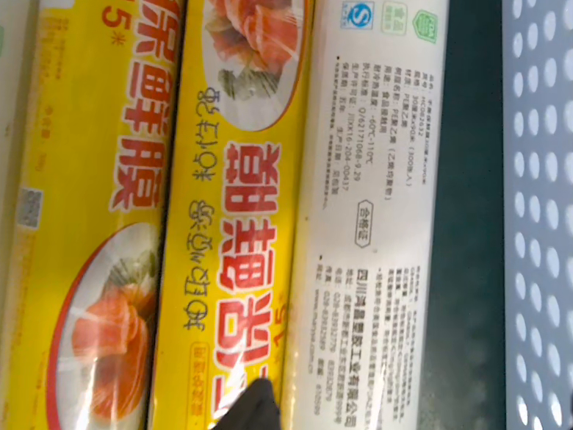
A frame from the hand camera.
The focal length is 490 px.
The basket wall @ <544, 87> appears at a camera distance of 14 centimeters.
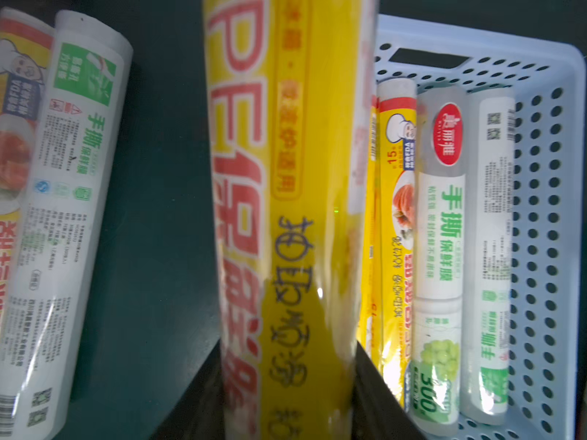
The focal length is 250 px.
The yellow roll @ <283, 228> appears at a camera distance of 6 centimeters.
